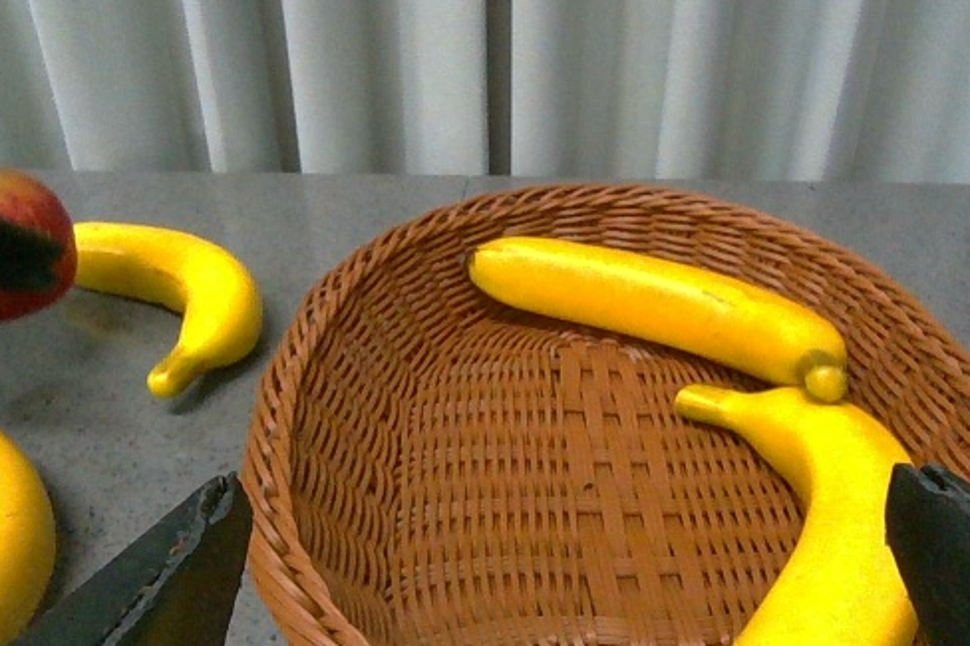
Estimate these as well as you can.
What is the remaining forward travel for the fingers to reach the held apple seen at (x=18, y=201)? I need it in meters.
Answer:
About 0.261 meters along the axis.
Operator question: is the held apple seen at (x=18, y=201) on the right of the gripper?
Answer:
nope
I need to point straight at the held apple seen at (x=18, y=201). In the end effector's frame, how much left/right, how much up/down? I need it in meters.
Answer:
It's 0.220 meters to the left and 0.067 meters down in the gripper's frame.
